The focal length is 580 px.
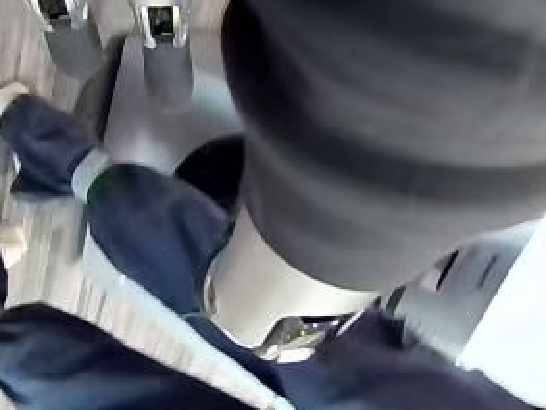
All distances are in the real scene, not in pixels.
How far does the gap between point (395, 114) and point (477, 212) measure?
26mm

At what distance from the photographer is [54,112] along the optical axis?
92.1 centimetres

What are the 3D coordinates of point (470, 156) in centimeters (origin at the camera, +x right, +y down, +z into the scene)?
(2.9, -0.7, 8.6)

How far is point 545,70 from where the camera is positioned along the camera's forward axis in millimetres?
74

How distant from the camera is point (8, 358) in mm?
670

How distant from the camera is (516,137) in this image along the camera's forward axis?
83 millimetres

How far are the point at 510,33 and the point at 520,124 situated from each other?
0.61 inches

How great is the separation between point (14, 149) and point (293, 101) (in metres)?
0.948

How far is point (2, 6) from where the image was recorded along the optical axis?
821mm

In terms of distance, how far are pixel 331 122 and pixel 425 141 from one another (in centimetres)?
1.4

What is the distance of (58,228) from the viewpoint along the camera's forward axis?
119.2 centimetres

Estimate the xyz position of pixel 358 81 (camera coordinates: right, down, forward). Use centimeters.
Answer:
(1.2, -1.7, 7.9)

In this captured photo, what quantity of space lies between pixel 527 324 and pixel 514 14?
3.638 ft

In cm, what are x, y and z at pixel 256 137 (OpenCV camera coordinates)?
(-0.3, -1.2, 10.3)

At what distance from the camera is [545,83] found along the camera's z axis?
7.5 cm

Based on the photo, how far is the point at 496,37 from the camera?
70 millimetres

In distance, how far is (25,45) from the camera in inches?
35.12

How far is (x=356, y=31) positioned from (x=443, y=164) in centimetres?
2.8
